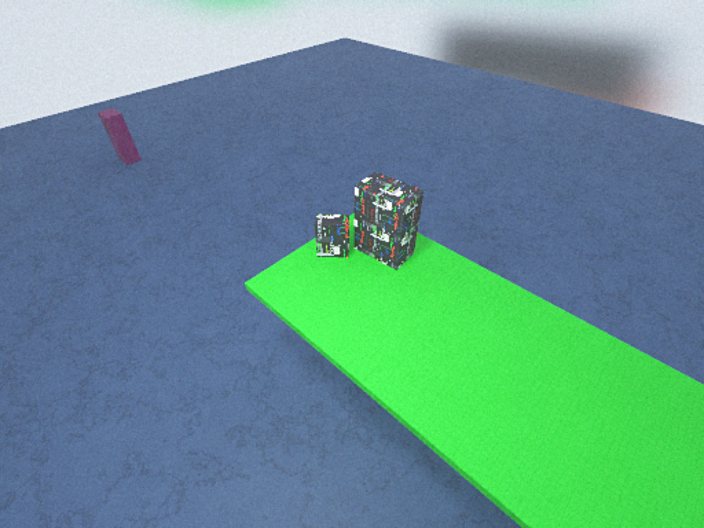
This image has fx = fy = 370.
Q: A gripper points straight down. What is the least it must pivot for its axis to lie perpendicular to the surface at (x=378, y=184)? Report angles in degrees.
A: About 0°.
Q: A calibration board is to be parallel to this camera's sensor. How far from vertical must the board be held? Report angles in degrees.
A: About 44°.
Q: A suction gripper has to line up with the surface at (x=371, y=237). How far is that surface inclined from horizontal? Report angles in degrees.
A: About 90°.
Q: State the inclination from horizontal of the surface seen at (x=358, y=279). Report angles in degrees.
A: About 0°.
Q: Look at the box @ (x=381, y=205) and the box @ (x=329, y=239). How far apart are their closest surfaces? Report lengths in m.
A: About 0.016 meters.
